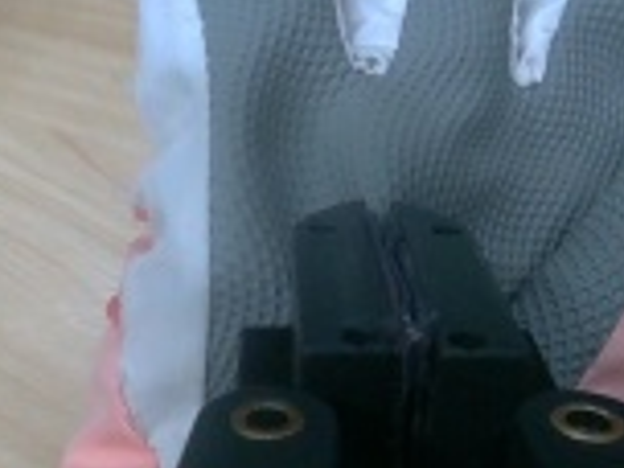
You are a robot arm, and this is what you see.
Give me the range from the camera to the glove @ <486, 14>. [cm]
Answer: 11.3cm
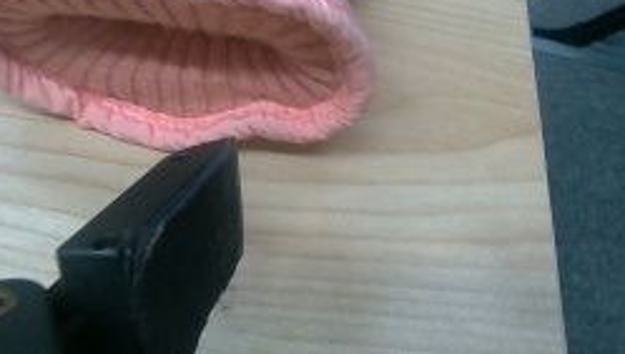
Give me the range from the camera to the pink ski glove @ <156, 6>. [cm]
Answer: 11.8cm
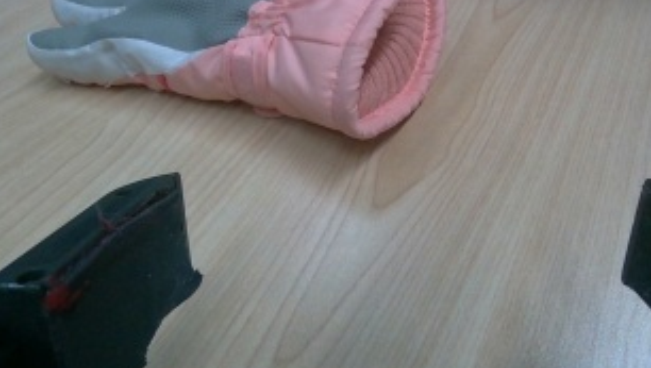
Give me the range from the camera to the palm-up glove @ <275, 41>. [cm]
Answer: 17.0cm
